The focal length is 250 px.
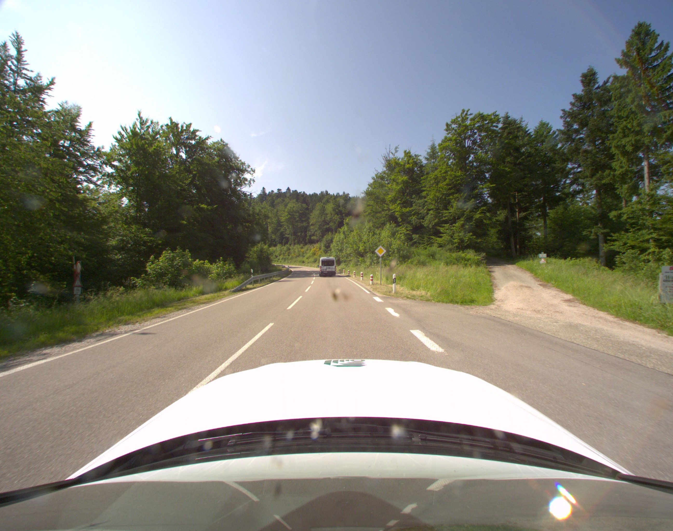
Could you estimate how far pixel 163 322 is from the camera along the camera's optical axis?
763cm

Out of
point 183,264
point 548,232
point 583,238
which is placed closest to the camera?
point 183,264

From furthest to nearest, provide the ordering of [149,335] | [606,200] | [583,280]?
[606,200]
[583,280]
[149,335]

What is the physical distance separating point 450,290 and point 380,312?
593 centimetres

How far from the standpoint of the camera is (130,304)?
9.82 meters

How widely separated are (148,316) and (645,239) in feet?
121

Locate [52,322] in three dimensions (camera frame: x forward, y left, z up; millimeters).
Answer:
(7380, 8467, -1690)

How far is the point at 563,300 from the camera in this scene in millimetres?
11069

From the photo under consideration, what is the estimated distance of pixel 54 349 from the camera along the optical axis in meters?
5.70

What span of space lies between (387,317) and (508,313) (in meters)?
4.65

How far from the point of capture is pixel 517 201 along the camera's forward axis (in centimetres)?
4028

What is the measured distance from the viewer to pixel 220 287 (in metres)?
17.4

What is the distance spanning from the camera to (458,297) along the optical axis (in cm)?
1076

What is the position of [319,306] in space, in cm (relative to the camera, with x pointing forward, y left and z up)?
(929, 81, -157)

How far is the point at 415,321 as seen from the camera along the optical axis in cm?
667

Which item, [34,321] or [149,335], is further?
[34,321]

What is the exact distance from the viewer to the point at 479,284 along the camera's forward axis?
15748 mm

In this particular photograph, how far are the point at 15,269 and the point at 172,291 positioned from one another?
36.9ft

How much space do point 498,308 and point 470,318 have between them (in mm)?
3161

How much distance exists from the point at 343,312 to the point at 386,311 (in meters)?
1.38

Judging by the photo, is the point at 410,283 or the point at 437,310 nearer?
the point at 437,310

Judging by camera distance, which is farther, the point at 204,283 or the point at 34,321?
the point at 204,283

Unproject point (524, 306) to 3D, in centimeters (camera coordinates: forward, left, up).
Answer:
(996, -724, -165)
